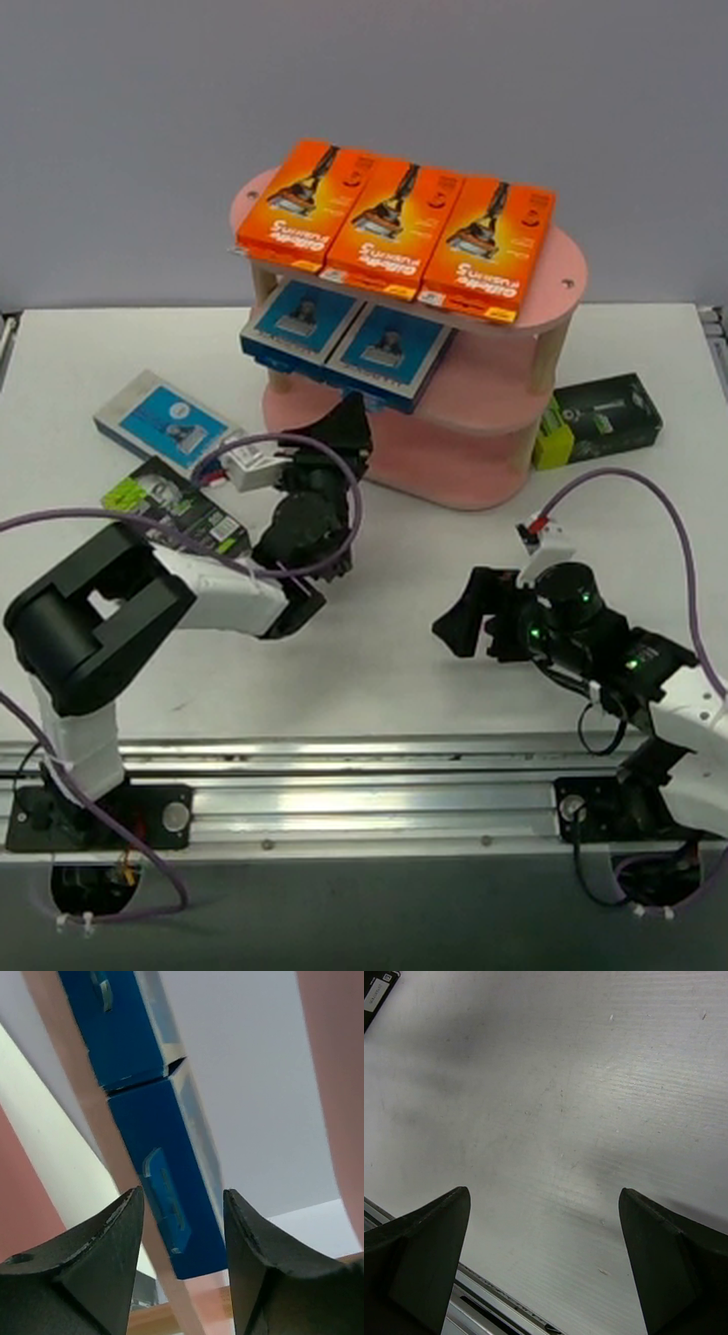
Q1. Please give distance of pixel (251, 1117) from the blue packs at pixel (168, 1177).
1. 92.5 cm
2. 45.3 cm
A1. 2. 45.3 cm

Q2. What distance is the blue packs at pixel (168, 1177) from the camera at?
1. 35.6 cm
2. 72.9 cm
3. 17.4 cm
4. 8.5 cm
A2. 3. 17.4 cm

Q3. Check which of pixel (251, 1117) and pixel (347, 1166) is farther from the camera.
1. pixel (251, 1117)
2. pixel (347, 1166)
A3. 1. pixel (251, 1117)

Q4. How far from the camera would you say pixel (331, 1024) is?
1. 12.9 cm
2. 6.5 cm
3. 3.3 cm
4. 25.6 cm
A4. 4. 25.6 cm

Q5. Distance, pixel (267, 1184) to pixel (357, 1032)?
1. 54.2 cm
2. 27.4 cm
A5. 1. 54.2 cm

